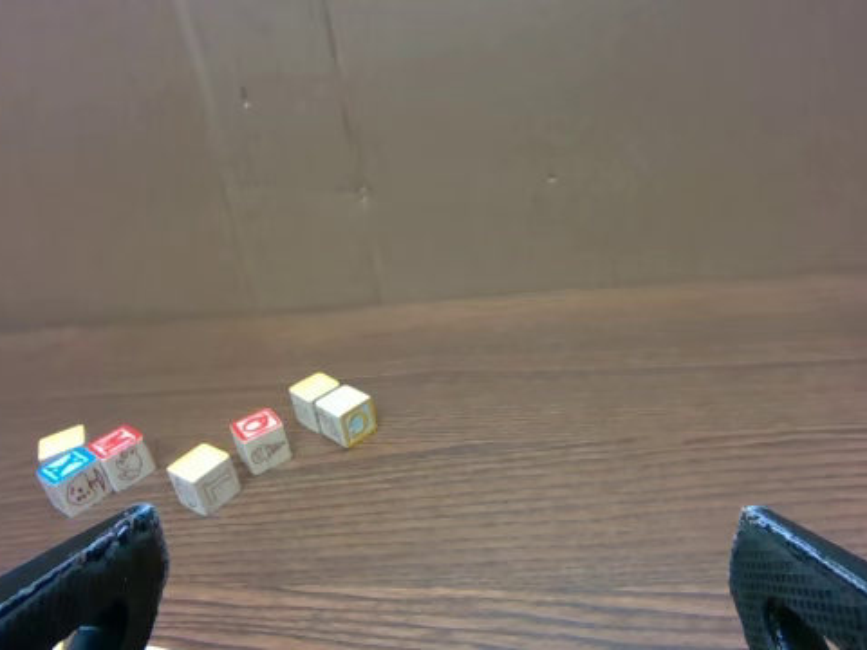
(1) Answer left or right: which side of the hand is the yellow block at <203, 459> on in the photo?
Solution: left
(2) Do the gripper's fingertips sit more than 20 centimetres away from the white block at <121, 454>, measured in a straight line? Write 1 for yes and 0 for no.
Solution: 1
(3) Hey, the place where the pale block at <347, 414> is: how would the white block at <121, 454> have to move to get there, in the camera's left/right, up/down and forward/back?
Solution: 15.8 centimetres right, 2.8 centimetres up and 0.6 centimetres forward
(4) Is the gripper's fingertip position short of the yellow block at <203, 459> after moving 40 centimetres forward? Write 1 for yes and 0 for no.
Solution: 0
